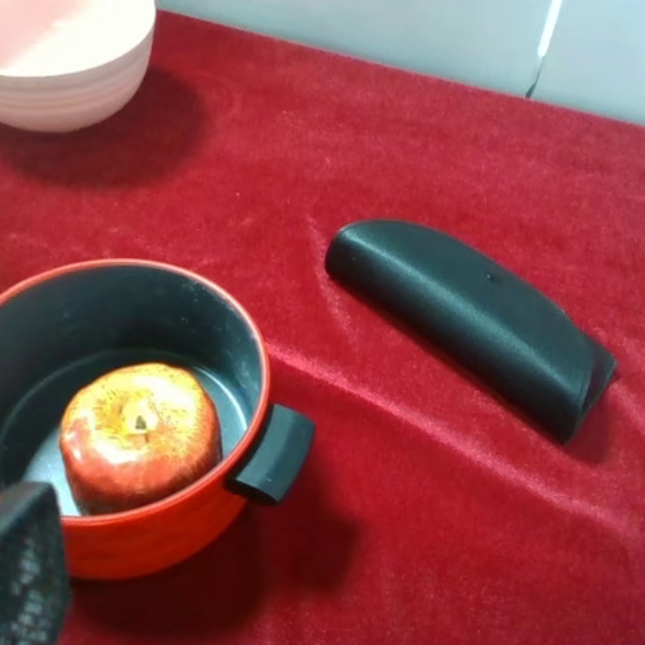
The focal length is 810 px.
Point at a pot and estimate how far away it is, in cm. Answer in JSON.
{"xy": [164, 531], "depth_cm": 34.5}
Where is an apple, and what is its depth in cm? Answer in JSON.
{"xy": [139, 433], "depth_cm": 34.8}
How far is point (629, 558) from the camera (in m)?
0.402
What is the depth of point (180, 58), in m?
0.644
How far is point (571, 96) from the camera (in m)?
0.660
